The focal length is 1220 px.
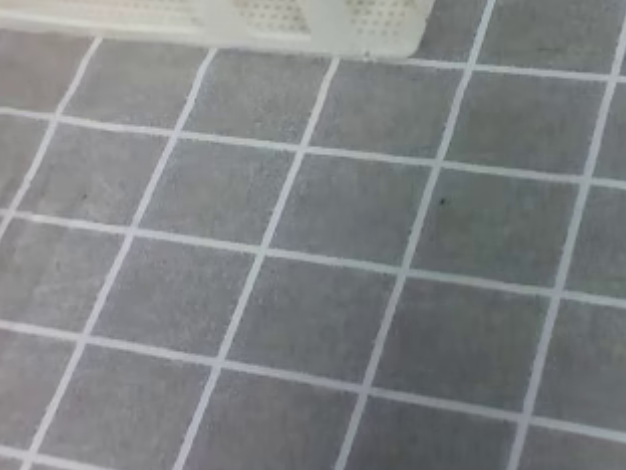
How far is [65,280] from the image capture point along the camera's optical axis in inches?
15.64

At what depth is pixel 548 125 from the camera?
0.371m

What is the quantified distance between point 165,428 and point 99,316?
0.157 ft

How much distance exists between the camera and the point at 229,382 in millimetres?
359

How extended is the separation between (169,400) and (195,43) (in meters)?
0.136

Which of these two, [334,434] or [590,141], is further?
[590,141]

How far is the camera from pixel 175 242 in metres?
0.392

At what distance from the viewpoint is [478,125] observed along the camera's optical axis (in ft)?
1.244

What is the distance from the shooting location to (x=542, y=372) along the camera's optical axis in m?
0.330

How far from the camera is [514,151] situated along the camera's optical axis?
37.0 cm

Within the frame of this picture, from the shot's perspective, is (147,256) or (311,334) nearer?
(311,334)

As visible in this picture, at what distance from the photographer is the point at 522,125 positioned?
0.374 meters

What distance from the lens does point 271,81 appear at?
41.5 cm

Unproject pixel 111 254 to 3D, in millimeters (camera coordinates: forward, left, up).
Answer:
(398, 64, -6)

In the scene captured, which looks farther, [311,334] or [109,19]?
[109,19]

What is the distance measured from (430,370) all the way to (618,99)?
104 millimetres

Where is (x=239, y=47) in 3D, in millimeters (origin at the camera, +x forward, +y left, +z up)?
(425, 25, 65)

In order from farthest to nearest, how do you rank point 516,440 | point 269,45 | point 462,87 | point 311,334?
1. point 269,45
2. point 462,87
3. point 311,334
4. point 516,440

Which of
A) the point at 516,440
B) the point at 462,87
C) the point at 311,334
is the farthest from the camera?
the point at 462,87

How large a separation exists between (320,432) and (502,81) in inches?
5.00

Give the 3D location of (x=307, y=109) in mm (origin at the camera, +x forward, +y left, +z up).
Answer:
(404, 2, 41)

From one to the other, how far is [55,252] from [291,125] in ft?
0.285

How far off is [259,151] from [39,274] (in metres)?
0.081
